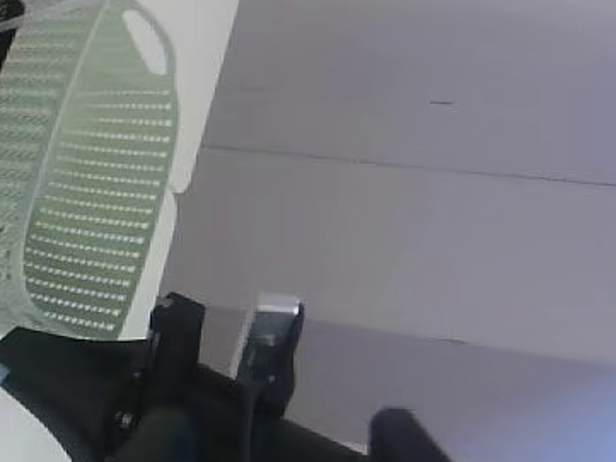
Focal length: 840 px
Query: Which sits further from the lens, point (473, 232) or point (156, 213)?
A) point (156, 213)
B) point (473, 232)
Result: B)
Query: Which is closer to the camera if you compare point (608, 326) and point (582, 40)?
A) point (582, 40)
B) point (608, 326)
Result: A)
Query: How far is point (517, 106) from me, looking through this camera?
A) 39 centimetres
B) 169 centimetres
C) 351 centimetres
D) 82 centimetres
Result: B)
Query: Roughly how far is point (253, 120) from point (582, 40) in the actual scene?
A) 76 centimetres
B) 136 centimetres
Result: A)
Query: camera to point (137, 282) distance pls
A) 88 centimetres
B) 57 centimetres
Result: B)
